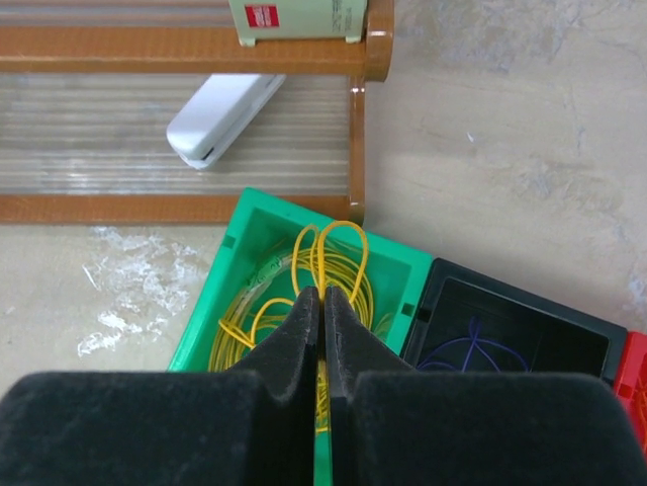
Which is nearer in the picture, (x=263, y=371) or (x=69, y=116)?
(x=263, y=371)

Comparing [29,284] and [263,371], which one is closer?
[263,371]

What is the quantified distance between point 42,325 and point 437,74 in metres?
0.369

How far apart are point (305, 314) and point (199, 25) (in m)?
0.153

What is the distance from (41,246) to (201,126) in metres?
0.166

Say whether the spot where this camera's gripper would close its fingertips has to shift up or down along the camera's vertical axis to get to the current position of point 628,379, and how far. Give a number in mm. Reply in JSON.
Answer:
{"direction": "down", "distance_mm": 60}

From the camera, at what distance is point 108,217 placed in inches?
12.54

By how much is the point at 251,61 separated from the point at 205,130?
11.4cm

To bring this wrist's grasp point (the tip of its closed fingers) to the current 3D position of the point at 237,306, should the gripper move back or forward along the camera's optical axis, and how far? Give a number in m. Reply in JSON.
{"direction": "forward", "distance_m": 0.132}

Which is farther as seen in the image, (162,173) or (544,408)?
(162,173)

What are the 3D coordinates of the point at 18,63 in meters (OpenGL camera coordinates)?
(-0.135, 0.079, -0.194)

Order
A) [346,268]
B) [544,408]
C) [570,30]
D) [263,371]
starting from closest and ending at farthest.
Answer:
1. [544,408]
2. [263,371]
3. [346,268]
4. [570,30]

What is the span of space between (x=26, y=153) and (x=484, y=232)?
370mm

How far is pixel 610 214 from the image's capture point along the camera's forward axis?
34.4 cm

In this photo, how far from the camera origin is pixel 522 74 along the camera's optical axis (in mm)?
364

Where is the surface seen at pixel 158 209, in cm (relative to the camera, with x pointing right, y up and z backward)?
(-12.0, 2.4, -32.0)

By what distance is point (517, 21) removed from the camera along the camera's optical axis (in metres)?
0.372

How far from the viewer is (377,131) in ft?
1.168

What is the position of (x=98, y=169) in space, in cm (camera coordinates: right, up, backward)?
(-17.9, 5.8, -35.0)

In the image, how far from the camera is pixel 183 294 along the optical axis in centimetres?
33.4

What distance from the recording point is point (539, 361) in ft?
1.036

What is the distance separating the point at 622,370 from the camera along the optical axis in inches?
9.71

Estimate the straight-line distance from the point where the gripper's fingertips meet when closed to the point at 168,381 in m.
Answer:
0.117

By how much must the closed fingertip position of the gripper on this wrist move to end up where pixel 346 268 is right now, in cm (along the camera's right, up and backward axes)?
(1.7, -0.1, -16.7)

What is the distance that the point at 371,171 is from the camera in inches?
13.79

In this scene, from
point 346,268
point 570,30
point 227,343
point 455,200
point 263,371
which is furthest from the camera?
point 570,30

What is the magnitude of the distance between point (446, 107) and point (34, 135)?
33.5 cm
